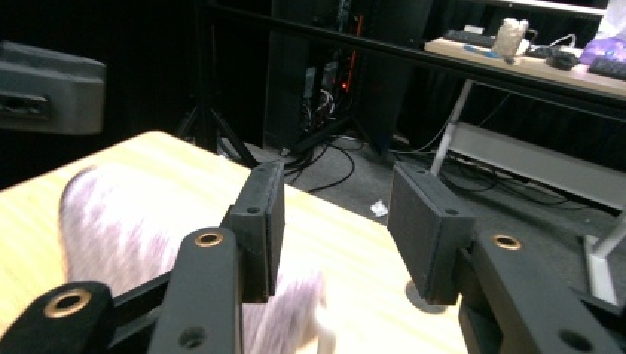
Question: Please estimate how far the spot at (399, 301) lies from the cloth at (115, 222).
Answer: ~1.0 feet

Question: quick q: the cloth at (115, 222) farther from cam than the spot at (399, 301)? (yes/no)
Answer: no

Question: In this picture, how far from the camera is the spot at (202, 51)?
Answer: ~4.4 feet

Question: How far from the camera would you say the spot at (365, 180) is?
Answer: ~5.6 feet

